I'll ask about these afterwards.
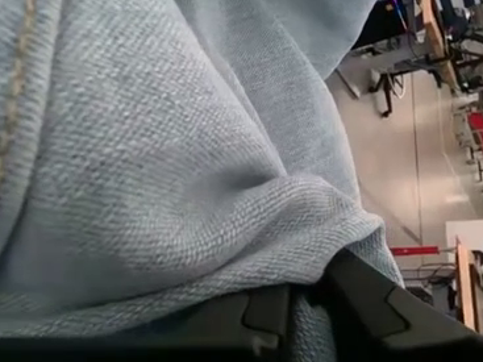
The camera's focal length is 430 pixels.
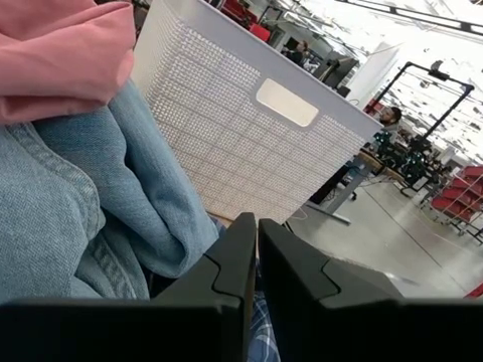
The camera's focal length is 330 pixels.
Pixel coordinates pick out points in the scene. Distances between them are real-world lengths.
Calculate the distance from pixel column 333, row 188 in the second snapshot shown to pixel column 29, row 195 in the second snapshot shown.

About 3.77 m, straight-line.

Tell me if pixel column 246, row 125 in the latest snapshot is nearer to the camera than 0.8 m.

yes

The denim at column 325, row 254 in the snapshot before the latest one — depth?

Looks like 0.09 m.

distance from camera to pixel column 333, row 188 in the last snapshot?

That's 3.73 m.

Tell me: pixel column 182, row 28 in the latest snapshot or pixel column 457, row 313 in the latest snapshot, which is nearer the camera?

It looks like pixel column 457, row 313 in the latest snapshot is nearer.

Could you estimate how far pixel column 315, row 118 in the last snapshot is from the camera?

Around 0.34 m.

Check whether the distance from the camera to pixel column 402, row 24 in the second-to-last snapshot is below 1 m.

no

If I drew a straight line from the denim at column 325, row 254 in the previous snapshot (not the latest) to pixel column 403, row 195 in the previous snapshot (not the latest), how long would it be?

Best guess: 4.17 m.

